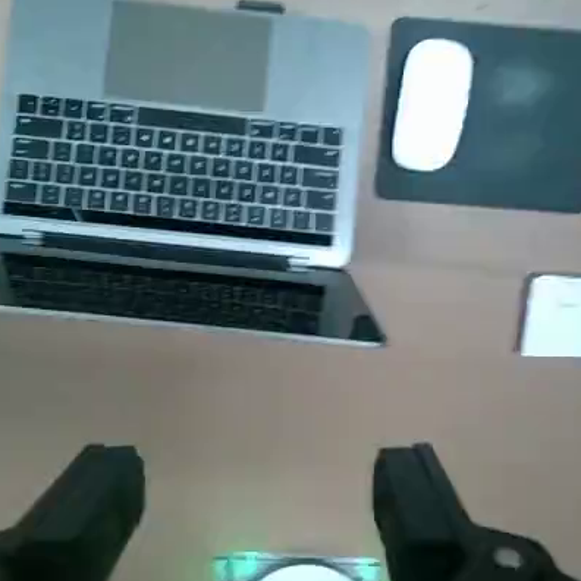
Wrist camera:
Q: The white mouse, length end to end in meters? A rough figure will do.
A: 0.11
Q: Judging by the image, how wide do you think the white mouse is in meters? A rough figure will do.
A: 0.06
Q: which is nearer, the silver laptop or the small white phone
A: silver laptop
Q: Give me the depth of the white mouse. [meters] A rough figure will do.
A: 0.50
